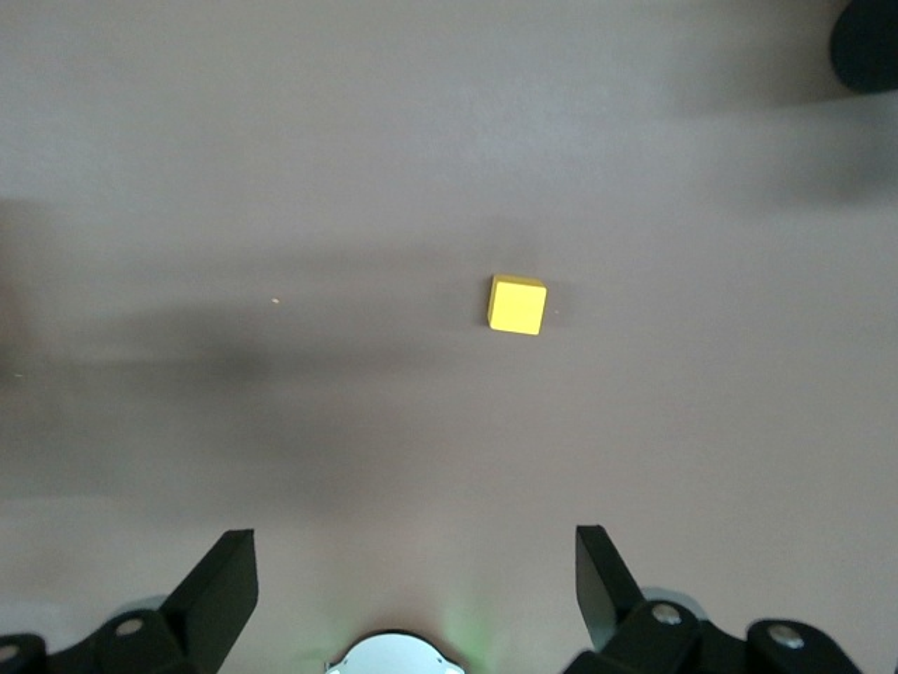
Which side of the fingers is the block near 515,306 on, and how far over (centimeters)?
right by 7.7 cm
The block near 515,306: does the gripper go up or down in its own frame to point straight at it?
up
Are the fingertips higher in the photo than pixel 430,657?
yes
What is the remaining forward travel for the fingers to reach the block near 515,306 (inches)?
15.2 in
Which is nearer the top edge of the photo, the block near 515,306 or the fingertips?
the block near 515,306
